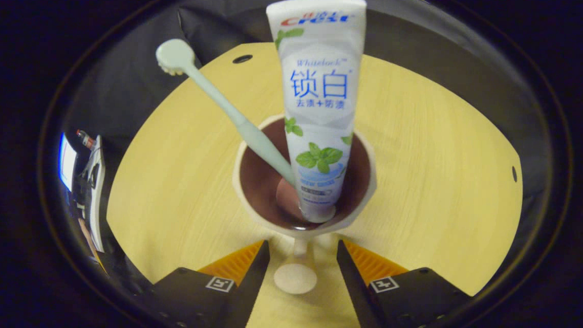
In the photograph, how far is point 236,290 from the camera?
5.7 centimetres

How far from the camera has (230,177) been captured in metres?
0.180

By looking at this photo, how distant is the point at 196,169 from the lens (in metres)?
0.191

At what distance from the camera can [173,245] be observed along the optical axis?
0.161 meters

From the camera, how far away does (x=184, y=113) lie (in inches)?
9.26

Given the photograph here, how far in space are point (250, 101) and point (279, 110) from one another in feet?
0.162

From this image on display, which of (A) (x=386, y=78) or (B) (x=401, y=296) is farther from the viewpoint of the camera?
(A) (x=386, y=78)

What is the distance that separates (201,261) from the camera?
0.149 m

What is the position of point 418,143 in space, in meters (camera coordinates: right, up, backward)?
(0.156, 0.035, -0.166)

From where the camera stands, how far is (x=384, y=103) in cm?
19.1

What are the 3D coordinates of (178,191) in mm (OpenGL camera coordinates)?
(-151, -35, -185)

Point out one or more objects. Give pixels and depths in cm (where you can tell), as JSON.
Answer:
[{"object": "wooden desk", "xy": [434, 163], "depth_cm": 15.3}, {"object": "pale green toothbrush", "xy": [215, 97]}, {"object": "cream cup", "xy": [304, 225], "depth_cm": 14.9}, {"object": "white toothpaste tube", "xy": [320, 112]}]

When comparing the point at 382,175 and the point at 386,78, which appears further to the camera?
the point at 386,78

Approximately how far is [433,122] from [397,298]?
250 millimetres

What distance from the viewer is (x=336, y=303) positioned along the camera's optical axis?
0.374 ft

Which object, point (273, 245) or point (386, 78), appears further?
point (386, 78)

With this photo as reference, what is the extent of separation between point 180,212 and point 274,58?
0.327 meters

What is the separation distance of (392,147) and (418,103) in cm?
11.6
